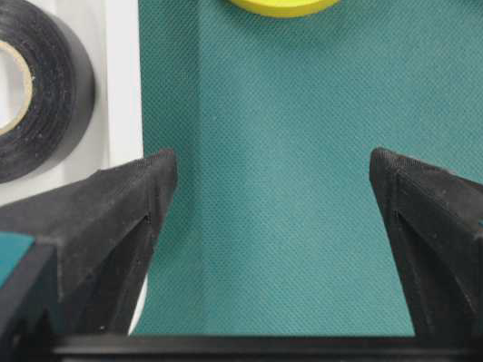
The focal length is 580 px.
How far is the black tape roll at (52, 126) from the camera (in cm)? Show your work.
Actual size ≈ 5.9 cm
Edge pixels: (32, 4), (32, 171)
Apparent size = 171 - 4 = 167 px
Distance from the camera = focal length · actual size / apparent size = 580 · 5.9 / 167 = 20.5 cm
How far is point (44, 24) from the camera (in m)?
0.202
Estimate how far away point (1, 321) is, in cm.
7.6
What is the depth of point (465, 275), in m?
0.106
